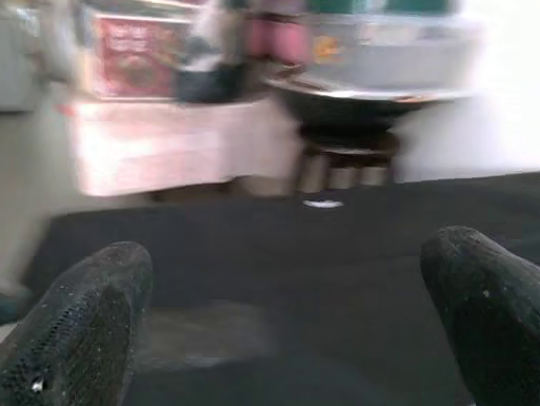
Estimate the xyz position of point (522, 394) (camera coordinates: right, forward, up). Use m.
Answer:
(0.040, 0.069, -0.030)

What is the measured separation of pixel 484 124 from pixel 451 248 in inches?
32.49

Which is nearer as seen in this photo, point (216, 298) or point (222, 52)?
point (216, 298)

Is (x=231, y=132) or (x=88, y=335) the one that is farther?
(x=231, y=132)

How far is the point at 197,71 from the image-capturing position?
992 mm

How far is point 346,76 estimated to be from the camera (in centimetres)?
79.7

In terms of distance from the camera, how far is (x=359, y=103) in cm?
79.6

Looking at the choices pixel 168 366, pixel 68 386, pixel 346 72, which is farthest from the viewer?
pixel 346 72

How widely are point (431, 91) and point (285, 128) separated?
29.5cm

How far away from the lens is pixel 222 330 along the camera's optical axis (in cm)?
32.6

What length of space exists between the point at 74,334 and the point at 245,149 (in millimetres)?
1048

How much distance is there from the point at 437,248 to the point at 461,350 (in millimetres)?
21

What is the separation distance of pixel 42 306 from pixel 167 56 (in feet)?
3.20

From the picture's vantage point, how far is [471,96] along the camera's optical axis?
2.725 ft

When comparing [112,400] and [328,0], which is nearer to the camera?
[112,400]

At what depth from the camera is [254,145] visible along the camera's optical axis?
3.614ft

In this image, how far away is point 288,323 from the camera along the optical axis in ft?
1.13

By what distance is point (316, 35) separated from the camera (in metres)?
0.83

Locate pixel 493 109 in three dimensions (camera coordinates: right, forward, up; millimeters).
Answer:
(408, 801, 171)

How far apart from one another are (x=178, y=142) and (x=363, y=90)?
459mm

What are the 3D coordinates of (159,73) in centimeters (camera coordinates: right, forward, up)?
(-25.3, 97.0, 29.5)

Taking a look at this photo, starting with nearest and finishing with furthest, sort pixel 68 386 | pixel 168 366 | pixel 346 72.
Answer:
pixel 68 386 < pixel 168 366 < pixel 346 72

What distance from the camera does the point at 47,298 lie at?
0.07 meters
